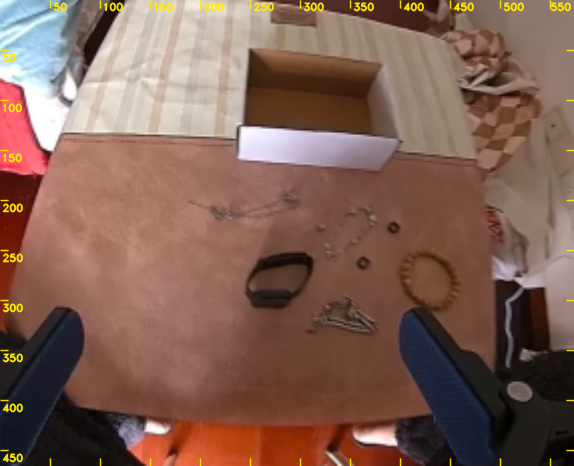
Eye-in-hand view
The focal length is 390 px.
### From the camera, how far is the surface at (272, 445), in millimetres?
727 millimeters

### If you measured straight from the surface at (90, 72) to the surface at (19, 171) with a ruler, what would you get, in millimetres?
340 millimeters

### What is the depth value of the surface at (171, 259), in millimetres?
391 millimeters

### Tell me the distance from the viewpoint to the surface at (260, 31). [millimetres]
527 millimeters

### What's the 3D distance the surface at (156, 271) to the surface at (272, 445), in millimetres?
546 millimeters

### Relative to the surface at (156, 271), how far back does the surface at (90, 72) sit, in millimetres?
74 millimeters

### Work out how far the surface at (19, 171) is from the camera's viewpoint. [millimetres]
639 millimeters

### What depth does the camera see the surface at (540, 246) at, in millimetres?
763 millimeters

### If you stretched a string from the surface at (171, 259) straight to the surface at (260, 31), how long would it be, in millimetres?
371 millimeters

